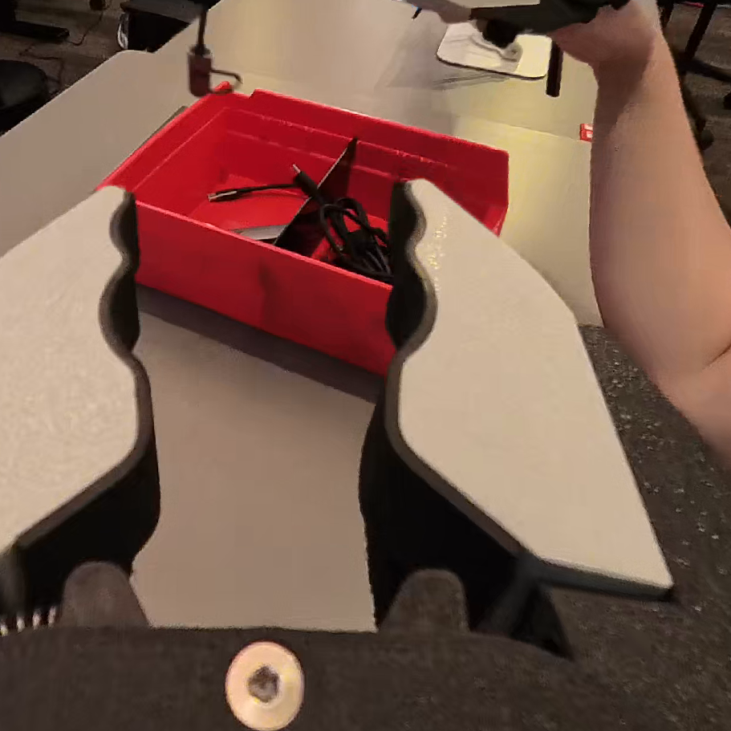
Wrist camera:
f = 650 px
am i right that point 54,180 is further from camera than point 262,529
(1) No
(2) Yes
(2)
Is the distance from the camera to point 456,83 greater than the distance to point 214,489?
(1) Yes
(2) No
(1)
Give me the direct distance from point 214,489 to point 476,278.
(1) 14.4 inches
(2) 3.3 inches
(3) 6.9 inches
(1)
how far is it point 164,348 to point 54,180
(1) 4.7 inches
(2) 10.6 inches
(3) 3.2 inches
(4) 7.1 inches
(2)
Find out if point 164,348 is farther than 8 inches from the camera
(1) Yes
(2) No
(1)
